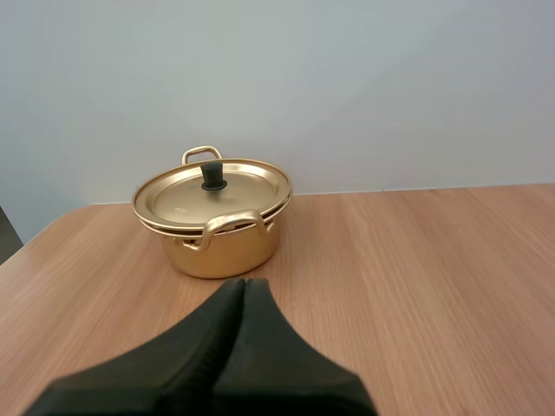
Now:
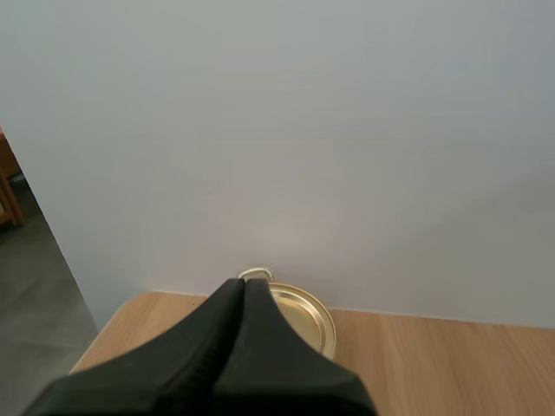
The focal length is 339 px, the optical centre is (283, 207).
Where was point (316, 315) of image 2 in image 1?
[268, 177]
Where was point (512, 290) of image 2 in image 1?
[470, 144]
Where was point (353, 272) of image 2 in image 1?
[306, 145]
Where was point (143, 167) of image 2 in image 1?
[53, 34]
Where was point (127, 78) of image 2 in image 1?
out of view
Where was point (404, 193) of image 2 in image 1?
[348, 33]
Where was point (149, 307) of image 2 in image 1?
[86, 218]
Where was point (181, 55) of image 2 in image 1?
out of view
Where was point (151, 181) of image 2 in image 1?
[66, 53]
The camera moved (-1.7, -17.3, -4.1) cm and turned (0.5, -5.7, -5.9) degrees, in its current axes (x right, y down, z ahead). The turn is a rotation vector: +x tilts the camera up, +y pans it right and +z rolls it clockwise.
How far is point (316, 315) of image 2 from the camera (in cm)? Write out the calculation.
Same point in image 1: (268, 177)
Lens distortion: small
Corrected for the turn = (268, 177) rotated by (-0.5, 5.7, 5.9) degrees = (305, 180)
Shift in y = 180 − 315 = -135 px
Pixels from centre = 180 − 207 = -27 px
Depth = (focal length × move down − pixels from centre × move ahead) ÷ shift = (339 × (-17.3) − (-27) × (-4.1)) ÷ (-135) = (-5864.7 − 110.7) ÷ (-135) = -5975.4 ÷ (-135) = 44.3 cm
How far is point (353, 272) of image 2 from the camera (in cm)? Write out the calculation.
Same point in image 1: (306, 145)
Lens distortion: small
Corrected for the turn = (306, 145) rotated by (-0.5, 5.7, 5.9) degrees = (346, 152)
Shift in y = 152 − 272 = -120 px
Pixels from centre = 152 − 207 = -55 px
Depth = (focal length × move down − pixels from centre × move ahead) ÷ shift = (339 × (-17.3) − (-55) × (-4.1)) ÷ (-120) = (-5864.7 − 225.5) ÷ (-120) = -6090.2 ÷ (-120) = 50.8 cm
